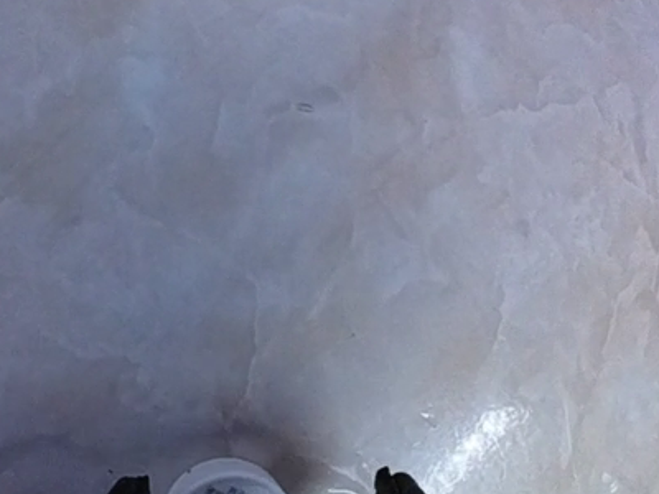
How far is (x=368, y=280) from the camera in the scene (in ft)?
0.417

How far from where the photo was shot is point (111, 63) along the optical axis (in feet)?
0.387

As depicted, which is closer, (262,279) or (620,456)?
(262,279)

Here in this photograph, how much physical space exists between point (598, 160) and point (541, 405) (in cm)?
7.0

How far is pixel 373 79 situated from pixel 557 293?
7.1 centimetres

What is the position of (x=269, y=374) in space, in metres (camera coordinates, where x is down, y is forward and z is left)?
(0.026, 0.118, 0.012)

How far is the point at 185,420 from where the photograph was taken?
0.365 feet

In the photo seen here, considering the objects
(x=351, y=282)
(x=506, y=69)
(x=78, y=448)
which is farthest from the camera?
(x=506, y=69)

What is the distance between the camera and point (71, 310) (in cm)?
10.8

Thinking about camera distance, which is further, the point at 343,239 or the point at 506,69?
the point at 506,69

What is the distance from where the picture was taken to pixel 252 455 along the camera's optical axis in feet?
0.374

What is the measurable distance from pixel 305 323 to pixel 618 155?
0.346 feet

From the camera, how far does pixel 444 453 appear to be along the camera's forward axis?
12.6cm

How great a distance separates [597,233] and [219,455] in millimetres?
112

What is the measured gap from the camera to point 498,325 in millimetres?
135

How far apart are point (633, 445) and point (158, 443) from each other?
0.125m

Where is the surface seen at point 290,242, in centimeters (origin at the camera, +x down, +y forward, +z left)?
(-0.1, 12.3, 0.8)

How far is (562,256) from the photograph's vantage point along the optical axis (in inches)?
5.67

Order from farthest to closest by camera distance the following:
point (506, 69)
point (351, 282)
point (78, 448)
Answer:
point (506, 69), point (351, 282), point (78, 448)

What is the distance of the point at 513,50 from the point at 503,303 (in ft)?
0.229

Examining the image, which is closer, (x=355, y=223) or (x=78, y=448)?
(x=78, y=448)

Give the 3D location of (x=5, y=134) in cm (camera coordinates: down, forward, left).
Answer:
(-2.4, 10.9, 6.9)

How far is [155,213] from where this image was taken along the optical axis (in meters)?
0.116
